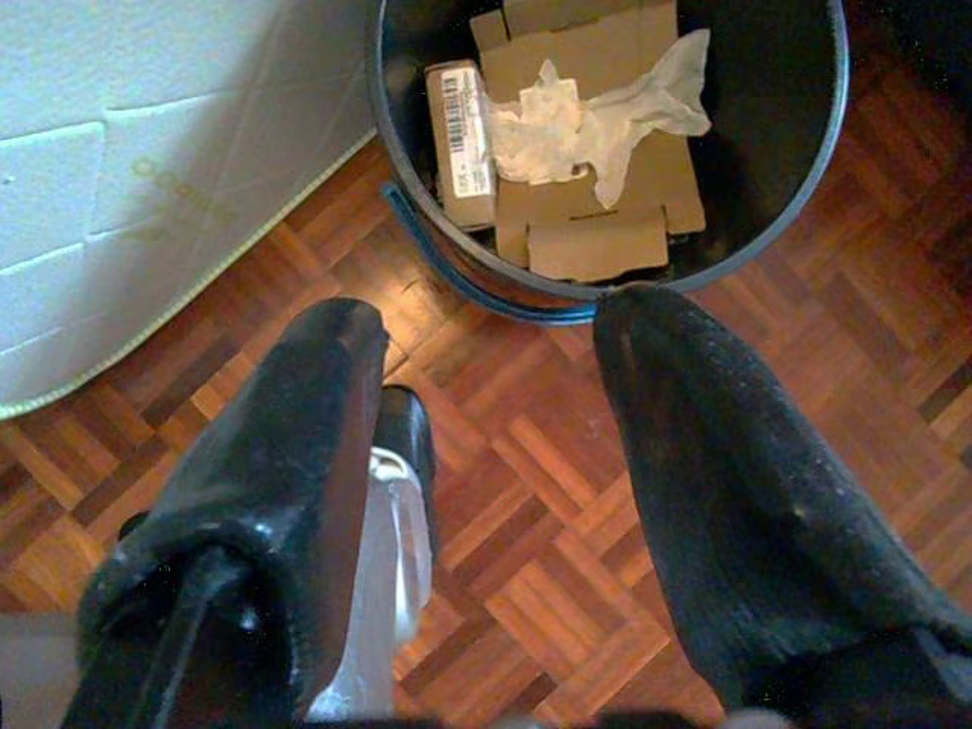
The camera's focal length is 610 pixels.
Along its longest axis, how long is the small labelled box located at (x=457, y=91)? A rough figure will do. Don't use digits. One hundred thirty-two millimetres
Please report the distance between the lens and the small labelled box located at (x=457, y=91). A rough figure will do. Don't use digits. Four hundred eighty-two millimetres
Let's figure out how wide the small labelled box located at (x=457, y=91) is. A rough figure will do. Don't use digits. Forty millimetres
